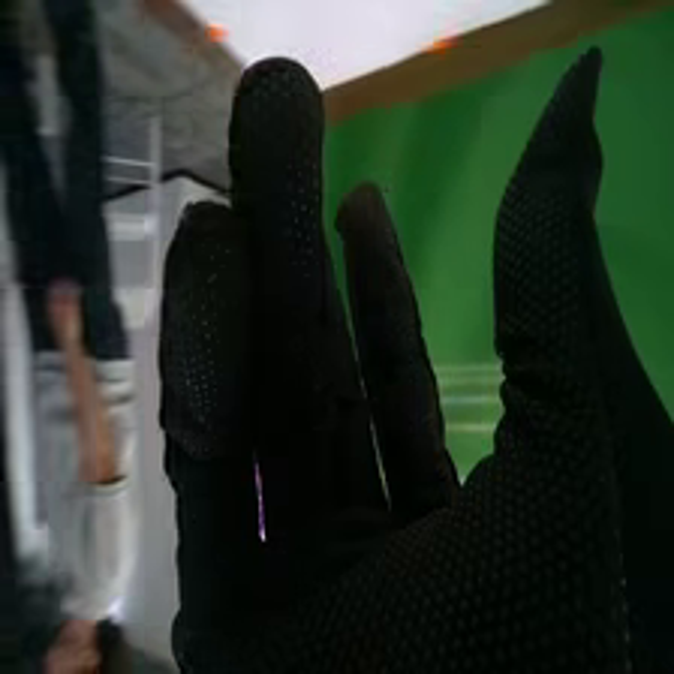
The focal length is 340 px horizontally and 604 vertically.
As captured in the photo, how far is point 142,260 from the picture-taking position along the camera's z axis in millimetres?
2458

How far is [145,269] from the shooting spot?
2.464 m

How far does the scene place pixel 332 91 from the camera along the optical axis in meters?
0.338

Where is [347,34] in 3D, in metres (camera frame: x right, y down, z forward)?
(0.006, -0.137, 0.274)

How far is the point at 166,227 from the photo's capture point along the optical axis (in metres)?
2.544

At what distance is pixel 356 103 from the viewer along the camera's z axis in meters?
0.363

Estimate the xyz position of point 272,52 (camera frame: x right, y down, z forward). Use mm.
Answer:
(-57, -132, 283)

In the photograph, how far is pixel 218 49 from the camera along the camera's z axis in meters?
0.274

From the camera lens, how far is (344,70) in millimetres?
311

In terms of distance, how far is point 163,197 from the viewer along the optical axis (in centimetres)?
255.9

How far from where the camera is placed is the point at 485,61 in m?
0.314
